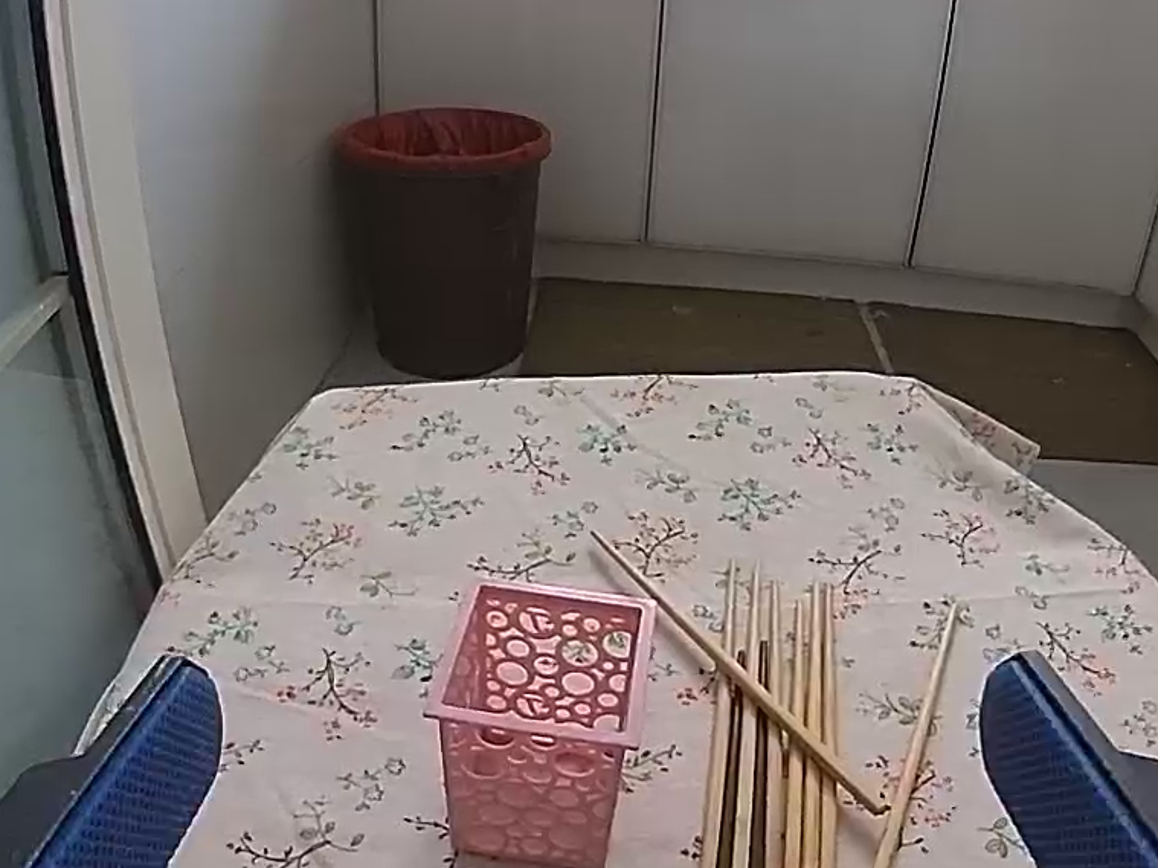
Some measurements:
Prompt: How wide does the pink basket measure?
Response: approx. 7.5 centimeters

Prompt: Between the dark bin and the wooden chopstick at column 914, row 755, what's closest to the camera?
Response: the wooden chopstick

